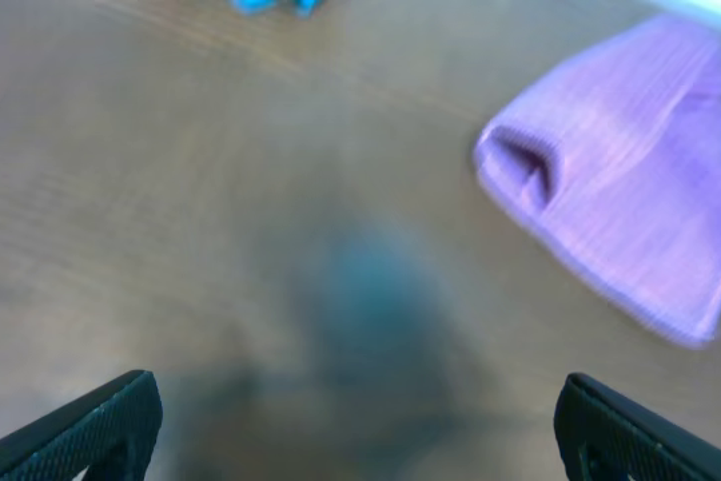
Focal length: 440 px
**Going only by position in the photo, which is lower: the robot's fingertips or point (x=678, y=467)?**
point (x=678, y=467)

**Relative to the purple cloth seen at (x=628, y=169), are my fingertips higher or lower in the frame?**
lower

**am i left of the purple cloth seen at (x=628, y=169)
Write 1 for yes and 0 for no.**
1

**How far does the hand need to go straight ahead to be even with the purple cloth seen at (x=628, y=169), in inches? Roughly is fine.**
9

